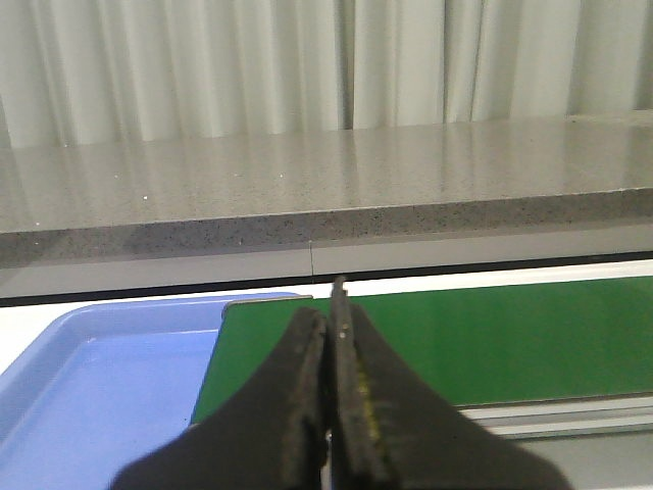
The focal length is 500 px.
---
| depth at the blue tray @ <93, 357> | 49.3 cm |
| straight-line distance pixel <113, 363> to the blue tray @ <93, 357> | 2.7 cm |
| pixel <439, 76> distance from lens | 108.8 cm |
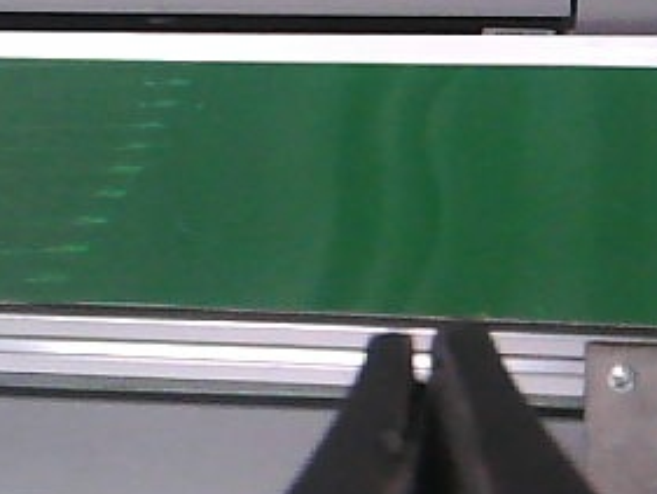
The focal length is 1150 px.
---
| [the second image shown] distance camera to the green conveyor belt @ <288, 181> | 36.5 cm |
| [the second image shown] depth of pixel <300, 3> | 62.1 cm |
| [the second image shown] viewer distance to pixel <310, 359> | 31.6 cm |
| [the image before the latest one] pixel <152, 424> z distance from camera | 40.0 cm |
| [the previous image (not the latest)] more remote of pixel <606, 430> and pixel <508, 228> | pixel <508, 228> |
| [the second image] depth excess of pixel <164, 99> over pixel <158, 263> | 8.2 cm |
